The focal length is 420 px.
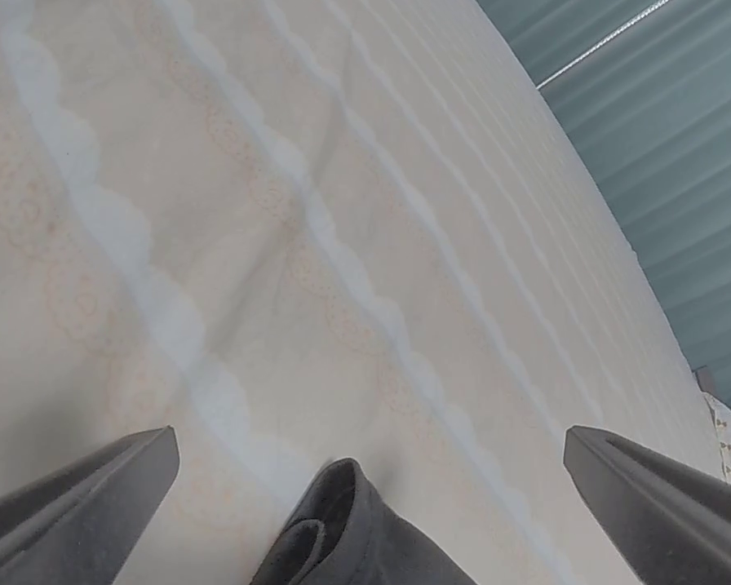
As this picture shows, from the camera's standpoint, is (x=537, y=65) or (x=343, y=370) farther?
(x=537, y=65)

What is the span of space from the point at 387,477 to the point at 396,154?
176mm

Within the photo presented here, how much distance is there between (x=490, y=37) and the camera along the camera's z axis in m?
0.836

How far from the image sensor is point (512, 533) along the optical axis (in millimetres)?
182

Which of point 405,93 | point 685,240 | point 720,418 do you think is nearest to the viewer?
point 405,93

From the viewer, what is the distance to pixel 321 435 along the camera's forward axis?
132mm

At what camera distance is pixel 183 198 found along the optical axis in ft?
0.410

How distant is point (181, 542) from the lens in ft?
0.294

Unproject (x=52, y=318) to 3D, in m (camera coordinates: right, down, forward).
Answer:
(-0.073, 0.008, 0.086)

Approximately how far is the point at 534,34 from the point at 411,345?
1.465 m

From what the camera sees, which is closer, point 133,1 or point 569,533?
point 133,1

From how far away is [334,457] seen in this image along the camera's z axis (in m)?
0.133

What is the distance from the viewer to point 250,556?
100 millimetres

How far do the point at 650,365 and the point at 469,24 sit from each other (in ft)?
2.262

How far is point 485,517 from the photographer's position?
174 millimetres

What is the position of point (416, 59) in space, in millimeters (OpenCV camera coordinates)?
(47, -213, 350)

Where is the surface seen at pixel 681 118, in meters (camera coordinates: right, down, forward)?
(1.039, -0.537, 1.102)

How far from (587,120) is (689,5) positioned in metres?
0.520

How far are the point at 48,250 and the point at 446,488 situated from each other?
159mm

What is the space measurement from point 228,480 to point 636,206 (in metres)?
1.590

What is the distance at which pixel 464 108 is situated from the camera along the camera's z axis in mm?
383

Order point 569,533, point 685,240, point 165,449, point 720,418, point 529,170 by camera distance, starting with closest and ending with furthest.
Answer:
1. point 165,449
2. point 569,533
3. point 529,170
4. point 720,418
5. point 685,240

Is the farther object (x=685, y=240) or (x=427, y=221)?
(x=685, y=240)
